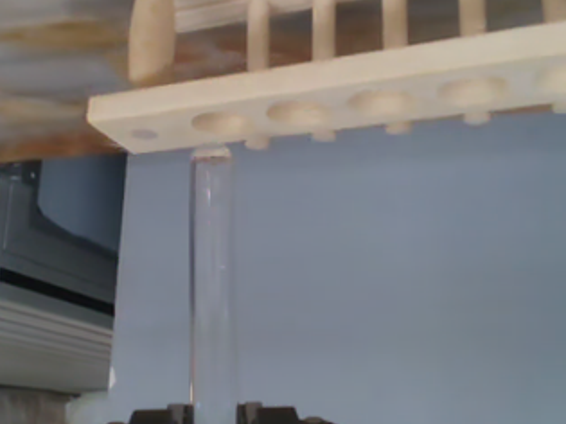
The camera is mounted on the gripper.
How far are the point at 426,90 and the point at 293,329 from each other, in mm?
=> 416
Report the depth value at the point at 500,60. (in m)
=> 0.244
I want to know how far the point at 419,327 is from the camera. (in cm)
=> 63.0
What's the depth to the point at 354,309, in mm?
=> 646
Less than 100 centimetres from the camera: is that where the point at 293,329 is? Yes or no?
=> yes
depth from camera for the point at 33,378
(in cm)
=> 152.0
